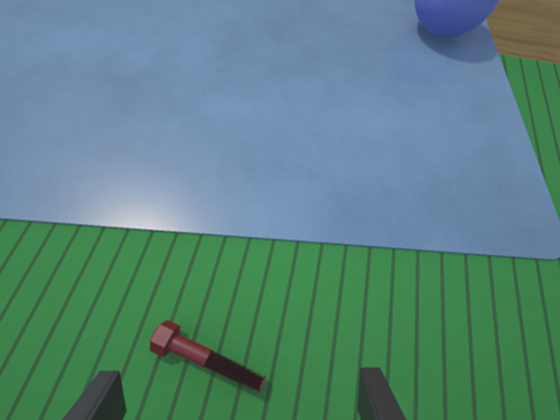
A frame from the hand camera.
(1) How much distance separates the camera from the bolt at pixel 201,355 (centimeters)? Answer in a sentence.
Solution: The bolt at pixel 201,355 sits 11.1 centimeters from the camera.
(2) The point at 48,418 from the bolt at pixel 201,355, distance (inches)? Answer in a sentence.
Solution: The bolt at pixel 201,355 lies at a distance from the point at 48,418 of about 1.9 inches.
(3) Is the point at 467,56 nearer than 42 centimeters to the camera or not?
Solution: yes
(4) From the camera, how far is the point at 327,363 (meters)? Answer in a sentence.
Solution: The distance between the lens and the point at 327,363 is 0.118 meters.
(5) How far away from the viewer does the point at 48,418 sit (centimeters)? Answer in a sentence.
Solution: The point at 48,418 appears at a camera distance of 10.7 centimeters.
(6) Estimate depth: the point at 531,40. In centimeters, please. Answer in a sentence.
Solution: The point at 531,40 appears at a camera distance of 50.1 centimeters.
